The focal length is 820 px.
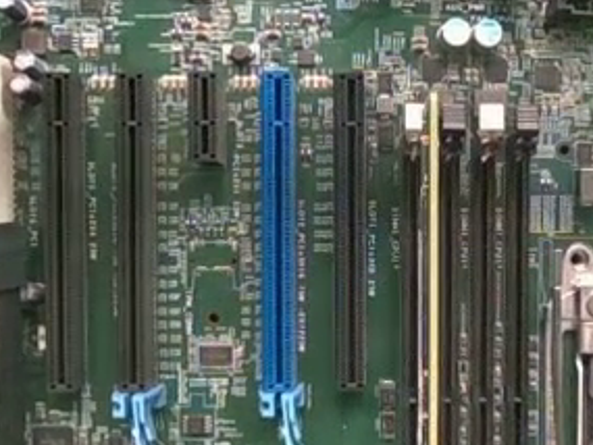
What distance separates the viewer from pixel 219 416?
0.794ft

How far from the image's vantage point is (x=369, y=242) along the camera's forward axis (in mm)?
239

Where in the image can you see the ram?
(433, 310)

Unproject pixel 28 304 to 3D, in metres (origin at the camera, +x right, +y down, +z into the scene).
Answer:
(-0.075, 0.023, 0.240)

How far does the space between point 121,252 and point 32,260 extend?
0.028 meters

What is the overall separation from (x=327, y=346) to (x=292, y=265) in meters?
0.027

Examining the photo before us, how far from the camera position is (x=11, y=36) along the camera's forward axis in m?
0.248

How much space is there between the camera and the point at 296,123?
241 millimetres

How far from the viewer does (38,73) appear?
24.2cm

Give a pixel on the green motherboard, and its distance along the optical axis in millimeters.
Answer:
[219, 310], 243 millimeters

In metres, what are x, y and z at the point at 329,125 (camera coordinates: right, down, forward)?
(0.010, -0.028, 0.241)

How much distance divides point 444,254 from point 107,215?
0.099 metres

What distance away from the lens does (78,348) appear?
240 millimetres

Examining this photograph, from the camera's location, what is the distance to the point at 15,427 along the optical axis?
238 millimetres

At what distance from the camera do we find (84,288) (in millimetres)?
244
